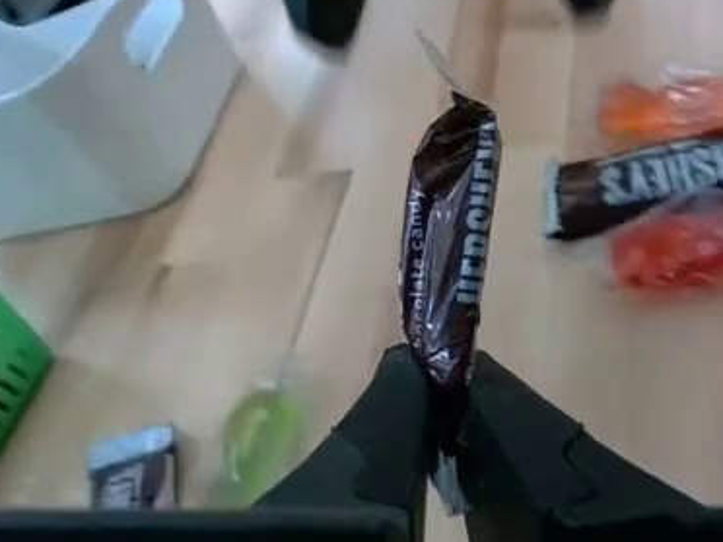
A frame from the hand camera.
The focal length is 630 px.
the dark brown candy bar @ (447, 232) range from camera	9.3 centimeters
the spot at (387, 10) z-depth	33.6 centimeters
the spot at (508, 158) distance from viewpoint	23.1 centimeters
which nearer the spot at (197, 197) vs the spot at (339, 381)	the spot at (339, 381)
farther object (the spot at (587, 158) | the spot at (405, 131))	the spot at (405, 131)
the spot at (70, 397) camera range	25.5 centimeters
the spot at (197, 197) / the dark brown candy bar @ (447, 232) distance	23.3 centimeters
